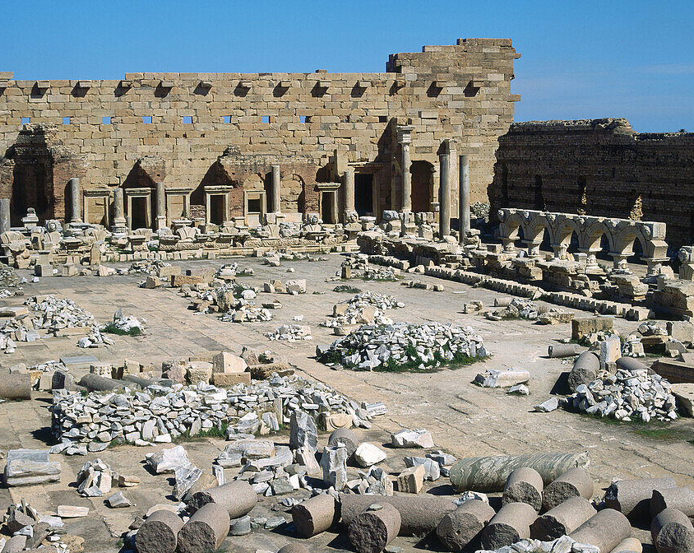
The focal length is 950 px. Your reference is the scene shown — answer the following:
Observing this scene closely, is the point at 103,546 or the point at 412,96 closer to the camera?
the point at 103,546

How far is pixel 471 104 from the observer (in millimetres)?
39025

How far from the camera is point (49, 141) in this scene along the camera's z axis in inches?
1289

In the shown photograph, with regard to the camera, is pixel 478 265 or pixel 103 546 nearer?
pixel 103 546

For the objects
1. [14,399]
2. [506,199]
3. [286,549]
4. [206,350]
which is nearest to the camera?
[286,549]

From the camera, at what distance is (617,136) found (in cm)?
3069

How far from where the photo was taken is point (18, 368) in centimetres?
1306

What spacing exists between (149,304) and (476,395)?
30.9 feet

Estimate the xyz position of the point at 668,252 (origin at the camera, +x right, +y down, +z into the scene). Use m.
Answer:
(9.00, -0.68, 26.92)

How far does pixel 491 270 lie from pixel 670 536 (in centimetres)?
1625

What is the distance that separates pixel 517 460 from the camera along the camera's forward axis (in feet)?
29.0

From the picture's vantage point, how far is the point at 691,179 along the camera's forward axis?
27.1 m

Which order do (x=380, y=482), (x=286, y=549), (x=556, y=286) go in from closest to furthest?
(x=286, y=549), (x=380, y=482), (x=556, y=286)

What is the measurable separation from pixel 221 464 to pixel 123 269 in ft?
54.3

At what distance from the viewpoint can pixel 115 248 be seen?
28369 mm

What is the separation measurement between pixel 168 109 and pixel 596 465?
28.4 meters

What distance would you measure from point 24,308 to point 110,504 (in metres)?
10.6

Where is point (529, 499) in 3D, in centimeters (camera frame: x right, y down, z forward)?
(151, 185, 794)

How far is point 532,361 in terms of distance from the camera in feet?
45.3

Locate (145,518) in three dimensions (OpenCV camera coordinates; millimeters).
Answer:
(-1579, 1902, 7451)

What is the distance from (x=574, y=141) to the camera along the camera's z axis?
32675 millimetres

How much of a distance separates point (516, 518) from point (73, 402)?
524cm

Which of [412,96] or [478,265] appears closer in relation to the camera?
[478,265]
